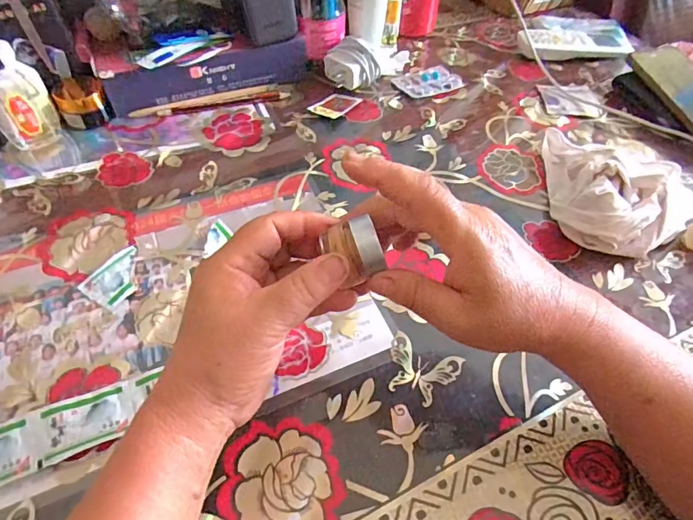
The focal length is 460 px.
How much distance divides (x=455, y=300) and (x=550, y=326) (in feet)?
0.168

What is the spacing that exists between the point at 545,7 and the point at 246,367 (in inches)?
28.68

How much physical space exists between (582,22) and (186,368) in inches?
28.36

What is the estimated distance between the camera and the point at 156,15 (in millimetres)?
468

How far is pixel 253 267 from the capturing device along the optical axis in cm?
24.5

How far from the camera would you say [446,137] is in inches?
19.27

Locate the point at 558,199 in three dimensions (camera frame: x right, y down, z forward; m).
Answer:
(0.189, -0.054, 0.393)

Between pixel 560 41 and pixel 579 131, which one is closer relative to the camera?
pixel 579 131

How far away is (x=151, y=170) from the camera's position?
1.470ft

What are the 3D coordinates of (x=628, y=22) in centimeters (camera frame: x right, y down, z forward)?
(45.2, -38.0, 69.9)

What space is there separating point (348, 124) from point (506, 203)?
18.8cm

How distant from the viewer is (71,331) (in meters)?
0.343

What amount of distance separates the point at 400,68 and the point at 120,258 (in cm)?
39.0

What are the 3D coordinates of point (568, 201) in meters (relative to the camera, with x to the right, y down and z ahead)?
(0.192, -0.051, 0.382)

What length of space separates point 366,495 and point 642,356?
0.576ft

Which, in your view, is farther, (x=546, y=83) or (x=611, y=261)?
(x=546, y=83)

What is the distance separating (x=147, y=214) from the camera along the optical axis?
0.413 m

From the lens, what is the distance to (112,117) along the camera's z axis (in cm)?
49.1

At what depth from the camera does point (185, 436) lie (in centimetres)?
21.5

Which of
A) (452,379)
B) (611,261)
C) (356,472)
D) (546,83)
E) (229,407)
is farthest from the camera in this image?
(546,83)

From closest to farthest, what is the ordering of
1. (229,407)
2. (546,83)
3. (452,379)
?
(229,407) < (452,379) < (546,83)

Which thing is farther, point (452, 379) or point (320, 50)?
point (320, 50)

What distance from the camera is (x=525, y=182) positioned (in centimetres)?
45.1
